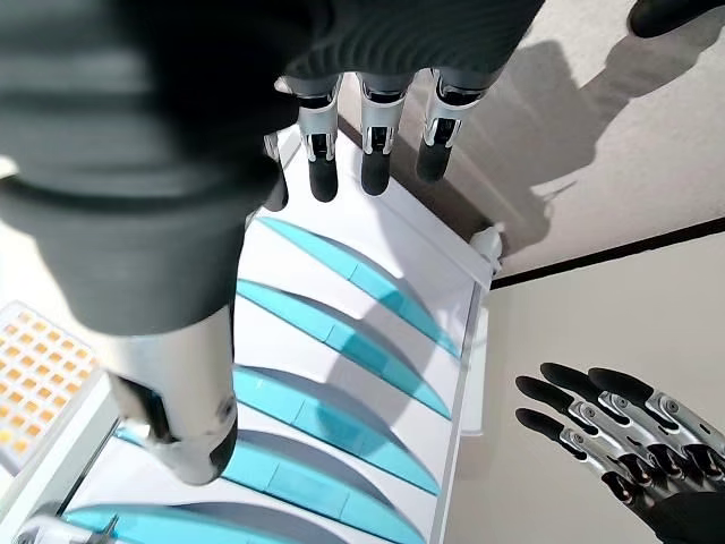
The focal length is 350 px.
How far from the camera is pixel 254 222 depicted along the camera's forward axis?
0.501m

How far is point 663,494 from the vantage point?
0.185 meters

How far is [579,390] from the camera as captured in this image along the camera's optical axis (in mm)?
212

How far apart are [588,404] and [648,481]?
0.046m

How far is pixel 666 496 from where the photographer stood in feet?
0.601

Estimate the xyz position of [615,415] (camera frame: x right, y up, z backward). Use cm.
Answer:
(14.7, -8.1, -20.0)

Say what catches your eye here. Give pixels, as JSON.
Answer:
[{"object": "drawer fronts", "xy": [341, 339]}]

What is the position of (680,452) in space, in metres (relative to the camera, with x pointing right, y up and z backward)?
(0.169, -0.094, -0.182)

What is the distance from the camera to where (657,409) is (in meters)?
0.187

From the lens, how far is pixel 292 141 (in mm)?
575

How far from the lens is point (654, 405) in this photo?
18.8cm

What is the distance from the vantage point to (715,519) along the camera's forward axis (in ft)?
0.538
